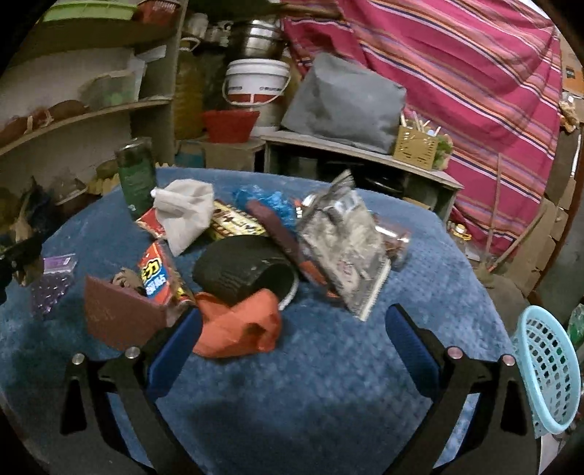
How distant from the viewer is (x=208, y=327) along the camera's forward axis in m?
0.139

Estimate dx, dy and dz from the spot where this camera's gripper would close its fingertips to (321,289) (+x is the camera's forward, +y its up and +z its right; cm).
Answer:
(7.0, -0.8, 2.5)

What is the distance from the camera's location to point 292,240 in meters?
0.196

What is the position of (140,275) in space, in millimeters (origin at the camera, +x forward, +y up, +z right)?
(185, -35, -152)

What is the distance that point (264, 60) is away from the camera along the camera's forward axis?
2.372ft

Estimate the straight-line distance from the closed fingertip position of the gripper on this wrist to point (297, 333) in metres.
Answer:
0.065

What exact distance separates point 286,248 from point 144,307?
0.414ft

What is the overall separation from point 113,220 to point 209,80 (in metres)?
0.944

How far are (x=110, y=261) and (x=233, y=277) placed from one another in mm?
184

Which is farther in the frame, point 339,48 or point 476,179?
point 476,179

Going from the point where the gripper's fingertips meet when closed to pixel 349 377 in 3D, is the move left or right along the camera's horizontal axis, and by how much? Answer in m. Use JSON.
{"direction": "right", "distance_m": 0.042}

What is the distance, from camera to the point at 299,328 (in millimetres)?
183

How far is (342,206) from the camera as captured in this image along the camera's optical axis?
0.206 meters

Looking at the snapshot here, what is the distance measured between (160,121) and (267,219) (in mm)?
790

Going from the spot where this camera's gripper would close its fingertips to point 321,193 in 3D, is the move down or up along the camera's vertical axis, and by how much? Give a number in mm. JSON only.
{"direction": "up", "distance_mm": 78}

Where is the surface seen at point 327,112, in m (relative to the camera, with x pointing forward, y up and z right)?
(0.767, 0.493, 0.132)

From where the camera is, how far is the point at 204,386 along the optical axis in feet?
0.418

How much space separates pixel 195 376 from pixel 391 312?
0.141 meters

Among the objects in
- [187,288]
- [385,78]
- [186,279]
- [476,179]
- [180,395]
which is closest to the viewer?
[180,395]

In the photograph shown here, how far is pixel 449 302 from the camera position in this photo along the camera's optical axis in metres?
0.214

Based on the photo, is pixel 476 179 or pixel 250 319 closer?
pixel 250 319

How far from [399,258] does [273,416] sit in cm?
21.7

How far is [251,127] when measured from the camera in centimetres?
77.0

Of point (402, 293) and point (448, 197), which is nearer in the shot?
point (402, 293)

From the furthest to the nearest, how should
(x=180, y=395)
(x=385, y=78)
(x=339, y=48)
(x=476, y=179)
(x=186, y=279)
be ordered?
(x=476, y=179) > (x=339, y=48) > (x=385, y=78) > (x=186, y=279) > (x=180, y=395)

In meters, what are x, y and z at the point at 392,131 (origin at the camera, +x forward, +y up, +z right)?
(0.707, 0.403, 0.370)

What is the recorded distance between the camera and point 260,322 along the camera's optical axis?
14.1 cm
